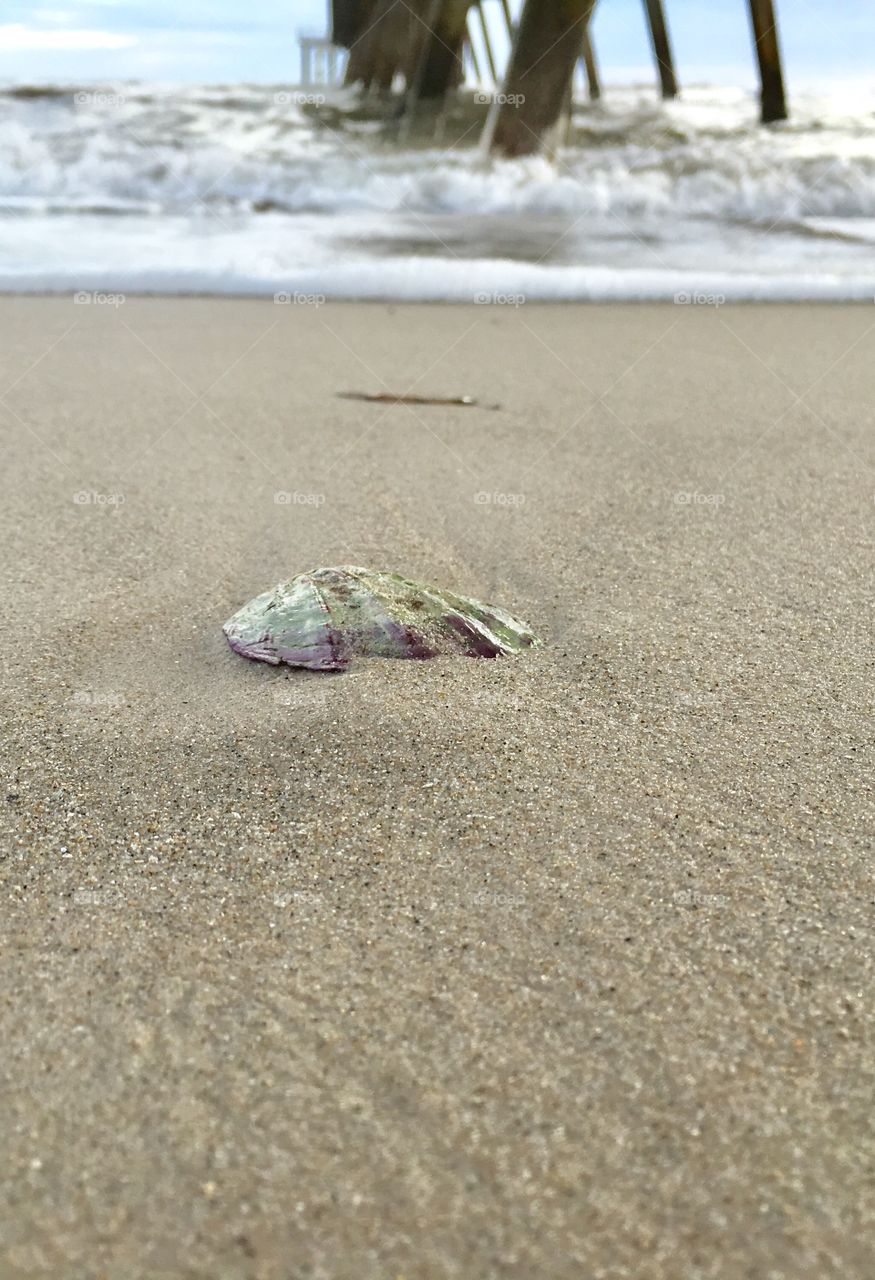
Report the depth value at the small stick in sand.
around 91.8 cm

